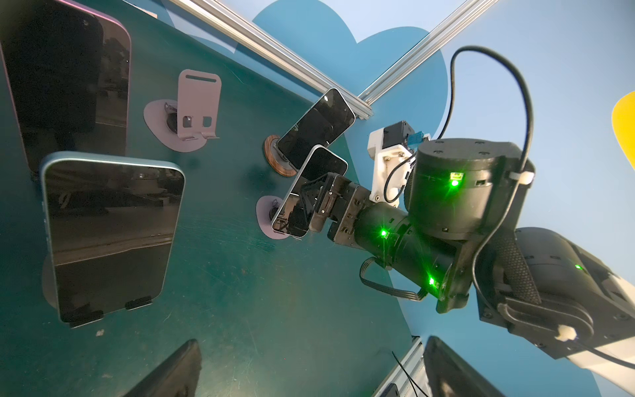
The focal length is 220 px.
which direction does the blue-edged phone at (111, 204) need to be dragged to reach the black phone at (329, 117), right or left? right
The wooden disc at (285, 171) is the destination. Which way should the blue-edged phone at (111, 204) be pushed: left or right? right
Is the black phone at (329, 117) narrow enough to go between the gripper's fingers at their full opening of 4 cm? no
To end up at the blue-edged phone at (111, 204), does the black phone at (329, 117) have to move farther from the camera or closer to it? closer
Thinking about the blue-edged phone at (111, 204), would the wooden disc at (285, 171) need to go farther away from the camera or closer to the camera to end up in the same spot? closer
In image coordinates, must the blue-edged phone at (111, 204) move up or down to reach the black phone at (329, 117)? up
